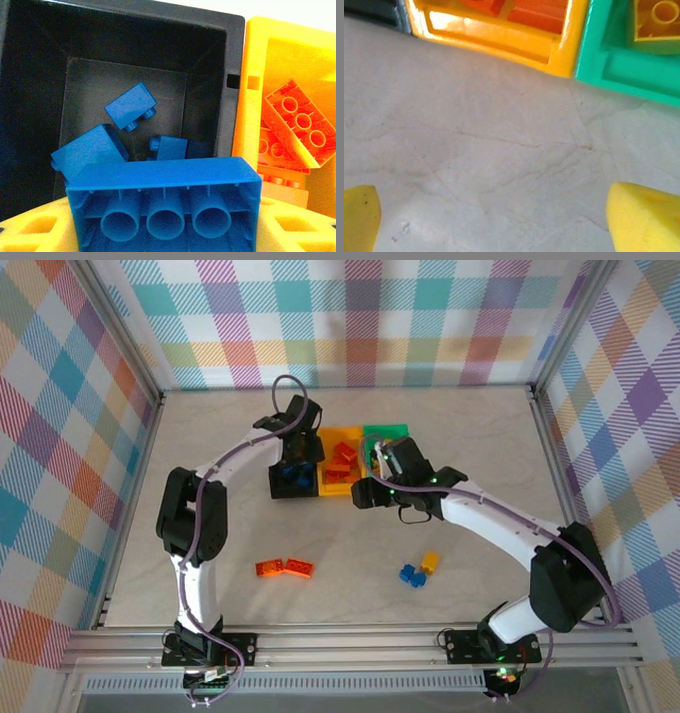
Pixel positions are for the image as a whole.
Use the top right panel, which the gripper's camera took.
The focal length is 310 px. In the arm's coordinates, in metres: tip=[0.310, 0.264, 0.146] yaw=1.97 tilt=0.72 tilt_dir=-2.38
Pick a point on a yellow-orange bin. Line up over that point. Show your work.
Yellow-orange bin: at (490, 40)
Going straight down, the gripper lands at: (547, 170)
Offset right in the picture ≈ -0.028 m
Offset up in the picture ≈ 0.087 m
Picture right, in the arm's axes = (cos(yaw), sin(yaw)) = (cos(1.97), sin(1.97)) = (-0.389, 0.921)
Picture up, in the arm's axes = (-sin(yaw), cos(yaw)) = (-0.921, -0.389)
Move = offset right × picture right + offset up × picture up = -0.028 × (-0.389, 0.921) + 0.087 × (-0.921, -0.389) = (-0.069, -0.060) m
New position = tip + move = (0.310, 0.264) + (-0.069, -0.060) = (0.241, 0.204) m
Distance to move = √((-0.069)² + (-0.060)²) = 0.091 m
Lined up already (within 0.02 m)? 0.091 ≥ 0.02, so no
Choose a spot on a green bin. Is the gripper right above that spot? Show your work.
Green bin: at (647, 68)
Going straight down, the gripper lands at: (547, 170)
Offset right in the picture ≈ 0.063 m
Offset up in the picture ≈ 0.056 m
Picture right, in the arm's axes = (cos(yaw), sin(yaw)) = (cos(1.97), sin(1.97)) = (-0.389, 0.921)
Picture up, in the arm's axes = (-sin(yaw), cos(yaw)) = (-0.921, -0.389)
Move = offset right × picture right + offset up × picture up = 0.063 × (-0.389, 0.921) + 0.056 × (-0.921, -0.389) = (-0.076, 0.036) m
New position = tip + move = (0.310, 0.264) + (-0.076, 0.036) = (0.234, 0.300) m
Distance to move = √((-0.076)² + 0.036²) = 0.084 m
Lined up (within 0.02 m)? 0.084 ≥ 0.02, so no
